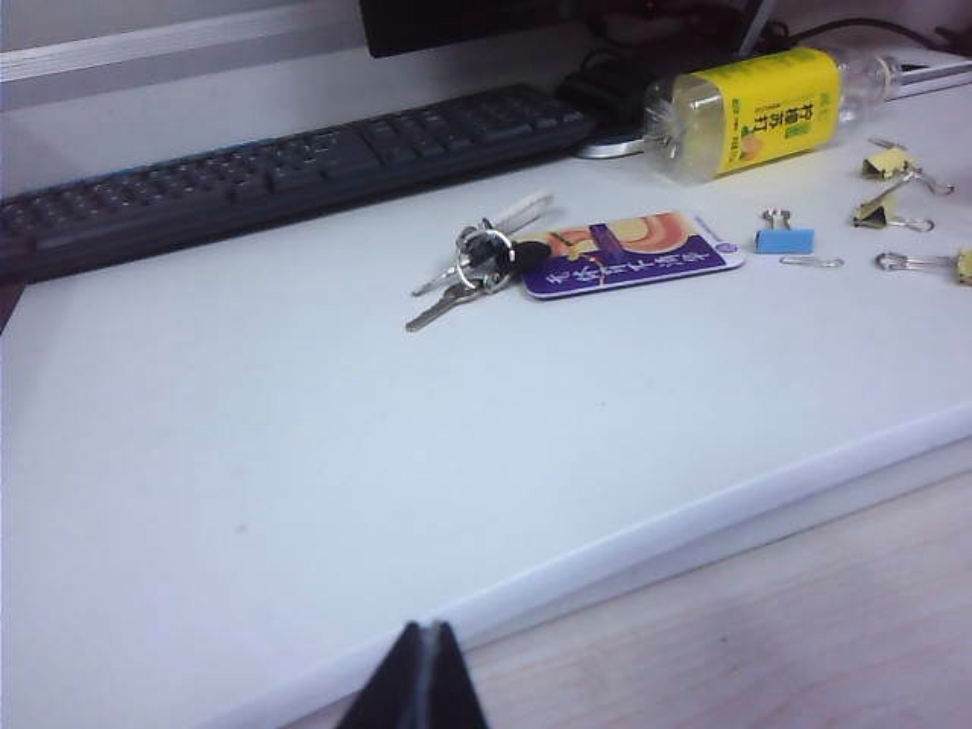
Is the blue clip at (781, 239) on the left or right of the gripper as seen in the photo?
I'd say right.
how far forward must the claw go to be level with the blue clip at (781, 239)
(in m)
I'd say 0.272 m.
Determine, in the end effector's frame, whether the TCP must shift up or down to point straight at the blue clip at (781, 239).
Move down.
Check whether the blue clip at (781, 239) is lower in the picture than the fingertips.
No.
